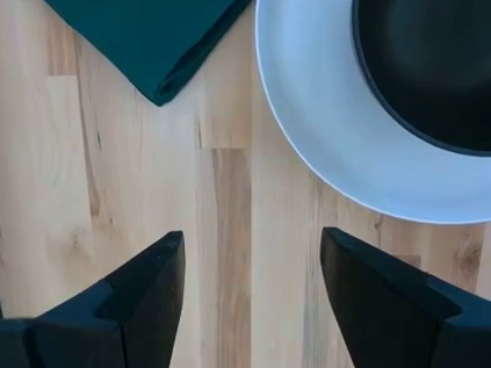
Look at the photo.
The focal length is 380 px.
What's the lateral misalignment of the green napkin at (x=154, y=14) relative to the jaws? left by 51 mm
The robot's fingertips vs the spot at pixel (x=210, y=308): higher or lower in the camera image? higher
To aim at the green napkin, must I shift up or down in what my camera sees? up
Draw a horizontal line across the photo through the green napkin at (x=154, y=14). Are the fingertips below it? yes
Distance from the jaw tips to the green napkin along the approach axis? approximately 174 mm
